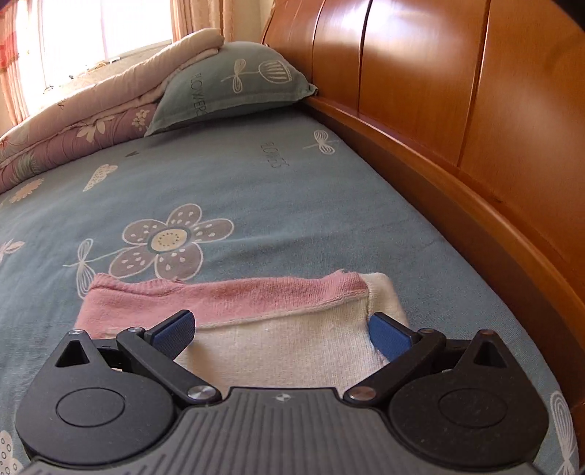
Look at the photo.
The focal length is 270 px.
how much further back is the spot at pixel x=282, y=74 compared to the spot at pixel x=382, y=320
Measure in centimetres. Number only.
47.4
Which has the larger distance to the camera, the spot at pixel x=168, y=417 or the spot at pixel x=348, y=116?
spot at pixel x=348, y=116
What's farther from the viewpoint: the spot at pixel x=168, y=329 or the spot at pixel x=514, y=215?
spot at pixel x=514, y=215
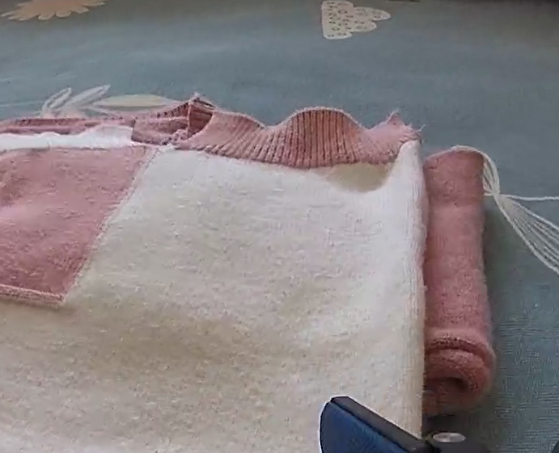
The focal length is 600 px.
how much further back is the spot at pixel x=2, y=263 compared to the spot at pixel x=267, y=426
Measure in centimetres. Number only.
7.1
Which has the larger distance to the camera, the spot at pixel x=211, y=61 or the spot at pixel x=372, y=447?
spot at pixel x=211, y=61
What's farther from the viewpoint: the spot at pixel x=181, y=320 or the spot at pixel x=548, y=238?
spot at pixel x=548, y=238
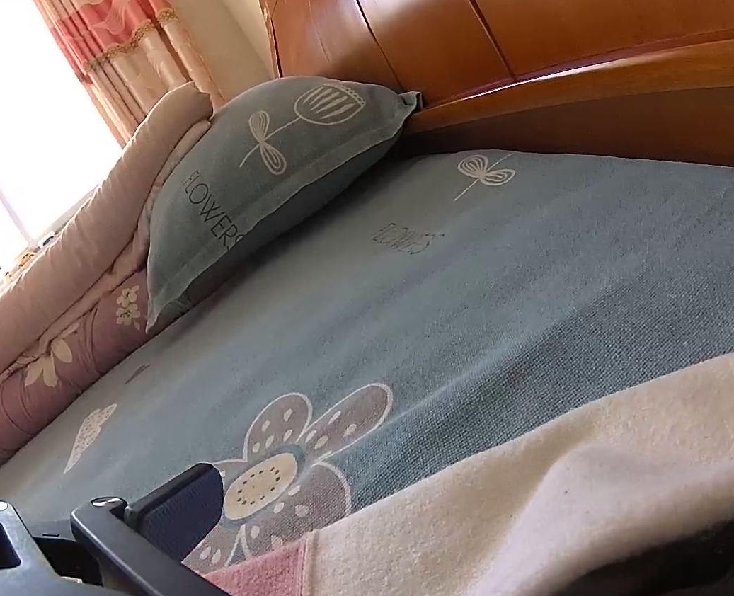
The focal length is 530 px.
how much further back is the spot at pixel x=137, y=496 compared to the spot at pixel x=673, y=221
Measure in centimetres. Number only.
9.1
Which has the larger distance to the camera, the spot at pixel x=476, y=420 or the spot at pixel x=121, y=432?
spot at pixel x=121, y=432
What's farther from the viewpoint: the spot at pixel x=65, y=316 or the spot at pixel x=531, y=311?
spot at pixel x=65, y=316
